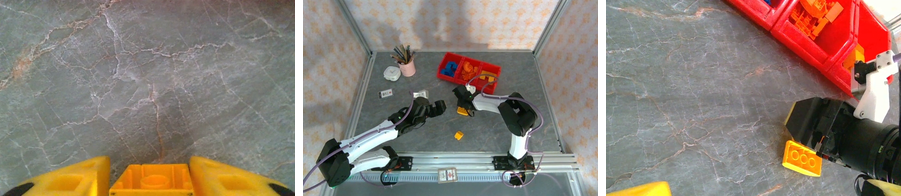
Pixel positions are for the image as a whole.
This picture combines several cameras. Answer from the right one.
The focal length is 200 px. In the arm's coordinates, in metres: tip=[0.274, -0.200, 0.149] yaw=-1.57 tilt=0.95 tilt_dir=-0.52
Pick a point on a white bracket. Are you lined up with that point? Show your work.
White bracket: at (873, 96)
Going straight down, the gripper lands at: (690, 188)
Offset right in the picture ≈ 0.147 m
Offset up in the picture ≈ 0.091 m
Picture right, in the arm's axes = (cos(yaw), sin(yaw)) = (cos(-1.57), sin(-1.57)) = (0.001, -1.000)
Picture up, in the arm's axes = (-sin(yaw), cos(yaw)) = (1.000, 0.001)
Move = offset right × picture right + offset up × picture up = 0.147 × (0.001, -1.000) + 0.091 × (1.000, 0.001) = (0.091, -0.147) m
New position = tip + move = (0.274, -0.200) + (0.091, -0.147) = (0.365, -0.347) m
Distance to move = √(0.091² + (-0.147)²) = 0.173 m
Lined up (within 0.02 m)? 0.173 ≥ 0.02, so no
